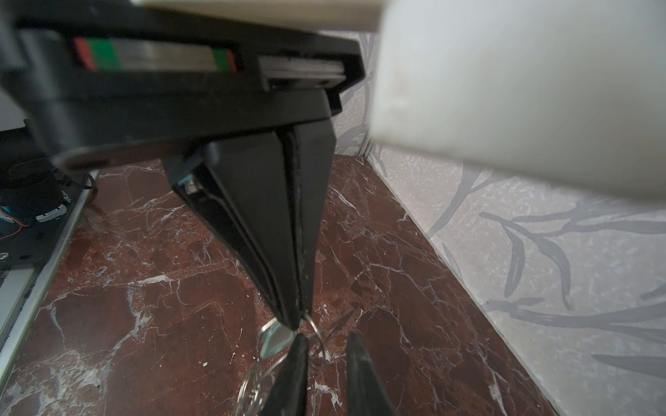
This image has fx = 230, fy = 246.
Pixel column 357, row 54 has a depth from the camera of 94 millimeters.
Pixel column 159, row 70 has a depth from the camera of 51 millimeters.
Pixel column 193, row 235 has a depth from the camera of 418 millimeters.
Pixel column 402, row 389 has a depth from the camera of 344 millimeters.
